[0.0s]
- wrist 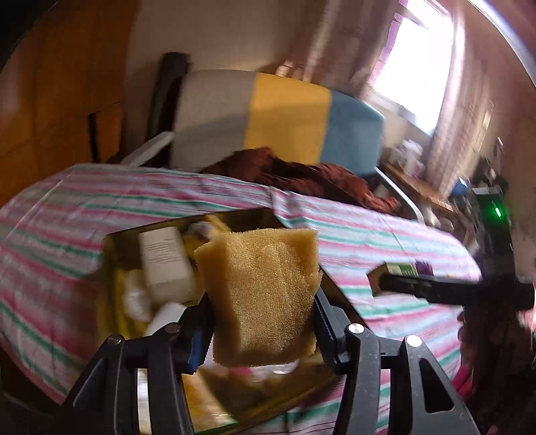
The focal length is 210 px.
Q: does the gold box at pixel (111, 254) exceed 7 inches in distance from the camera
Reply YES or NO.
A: YES.
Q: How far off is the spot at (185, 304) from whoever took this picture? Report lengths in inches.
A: About 9.3 inches.
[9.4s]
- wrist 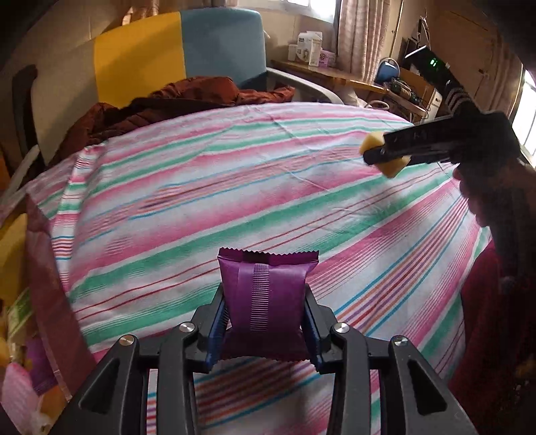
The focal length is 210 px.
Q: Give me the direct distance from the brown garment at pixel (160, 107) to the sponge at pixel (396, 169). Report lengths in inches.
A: About 18.7 inches.
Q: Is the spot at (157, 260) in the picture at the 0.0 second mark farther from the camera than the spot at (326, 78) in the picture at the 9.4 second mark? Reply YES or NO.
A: NO.
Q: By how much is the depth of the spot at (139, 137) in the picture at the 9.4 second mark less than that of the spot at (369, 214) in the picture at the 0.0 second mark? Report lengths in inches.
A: 11.0 inches.
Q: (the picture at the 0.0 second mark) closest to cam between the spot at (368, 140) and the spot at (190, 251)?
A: The spot at (190, 251).
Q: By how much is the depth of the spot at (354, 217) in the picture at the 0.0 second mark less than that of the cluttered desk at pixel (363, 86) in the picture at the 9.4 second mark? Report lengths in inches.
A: 9.1 inches.
